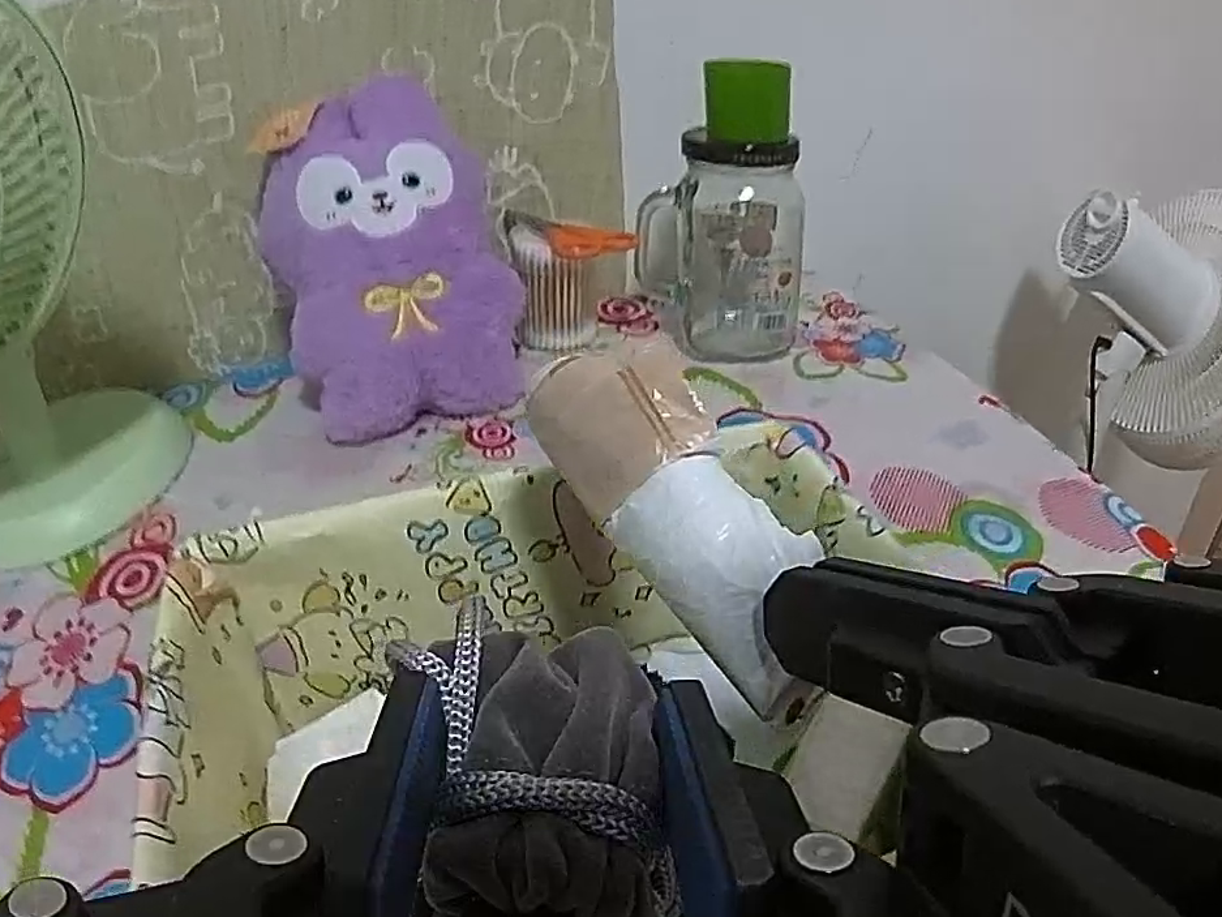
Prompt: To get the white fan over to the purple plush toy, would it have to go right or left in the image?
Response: Left.

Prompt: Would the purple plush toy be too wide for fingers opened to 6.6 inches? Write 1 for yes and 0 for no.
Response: 0

